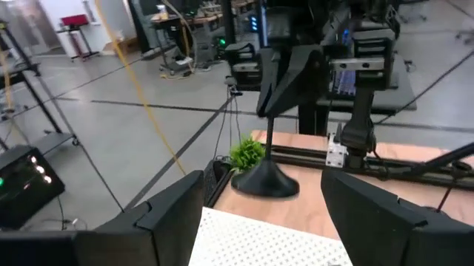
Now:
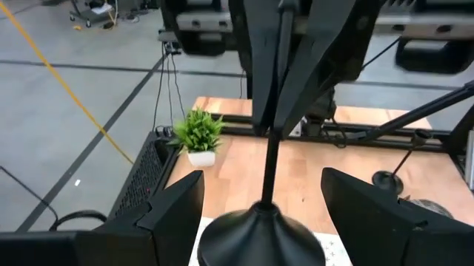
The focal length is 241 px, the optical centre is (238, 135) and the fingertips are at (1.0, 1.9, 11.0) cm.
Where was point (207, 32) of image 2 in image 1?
[250, 73]
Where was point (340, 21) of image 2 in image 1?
[302, 65]
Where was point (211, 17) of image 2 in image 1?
[251, 64]
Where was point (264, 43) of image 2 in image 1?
[267, 79]
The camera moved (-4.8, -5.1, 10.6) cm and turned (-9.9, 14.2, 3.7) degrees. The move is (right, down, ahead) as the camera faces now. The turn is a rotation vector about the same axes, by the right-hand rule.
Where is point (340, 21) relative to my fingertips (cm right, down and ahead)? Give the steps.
Same point in image 1: (302, 65)
Lens distortion: small
Without the rotation = (302, 65) rotated by (9.9, -14.2, -3.7) degrees = (237, 18)
Parallax in x = 237 − 340 = -103 px
Pixels from centre = 237 − 238 = -1 px
Depth = (focal length × move right − pixels from centre × move ahead) / parallax = (241 × (-4.8) − (-1) × 10.6) / (-103) = (-1156.8 − (-10.6)) / (-103) = -1146.2 / (-103) = 11.1 cm
Right of the camera = (x − centre x) × depth / focal length = (340 − 238) × 11.1 / 241 = 4.7 cm
Down from the camera = (y − centre y) × depth / focal length = (21 − 135) × 11.1 / 241 = -5.3 cm
Offset = (right, down, depth) − fingertips = (4.7, -5.3, 11.1) − (1.0, 1.9, 11.0) = (3.7, -7.2, 0.1) cm
Between the fingers? no
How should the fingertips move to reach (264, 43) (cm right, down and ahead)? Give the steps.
Same point in image 1: (267, 79)
Lens distortion: small
Without the rotation = (267, 79) rotated by (9.9, -14.2, -3.7) degrees = (201, 32)
Parallax in x = 201 − 264 = -63 px
Pixels from centre = 201 − 238 = -37 px
Depth = (focal length × move right − pixels from centre × move ahead) / parallax = (241 × (-4.8) − (-37) × 10.6) / (-63) = (-1156.8 − (-392.2)) / (-63) = -764.6 / (-63) = 12.1 cm
Right of the camera = (x − centre x) × depth / focal length = (264 − 238) × 12.1 / 241 = 1.3 cm
Down from the camera = (y − centre y) × depth / focal length = (43 − 135) × 12.1 / 241 = -4.6 cm
Offset = (right, down, depth) − fingertips = (1.3, -4.6, 12.1) − (1.0, 1.9, 11.0) = (0.3, -6.5, 1.1) cm
Between the fingers? no
